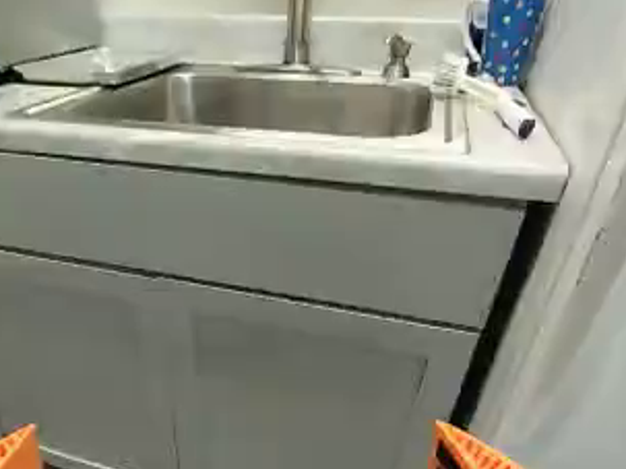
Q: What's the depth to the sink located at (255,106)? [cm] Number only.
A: 100.9
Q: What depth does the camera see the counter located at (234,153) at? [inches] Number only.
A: 23.7
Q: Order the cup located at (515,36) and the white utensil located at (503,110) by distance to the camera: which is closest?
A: white utensil
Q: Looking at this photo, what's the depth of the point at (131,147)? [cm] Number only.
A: 61.9
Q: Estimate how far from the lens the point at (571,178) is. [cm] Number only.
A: 53.8
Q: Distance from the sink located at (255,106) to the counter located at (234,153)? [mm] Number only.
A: 435
